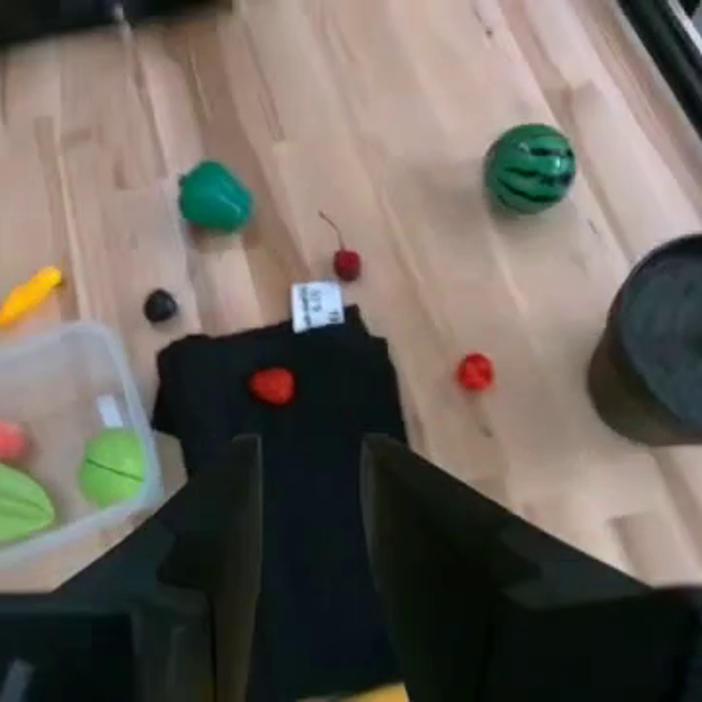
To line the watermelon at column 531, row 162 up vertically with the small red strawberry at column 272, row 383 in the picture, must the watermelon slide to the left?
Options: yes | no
yes
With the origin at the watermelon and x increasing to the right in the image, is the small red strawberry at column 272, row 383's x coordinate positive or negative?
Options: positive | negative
negative
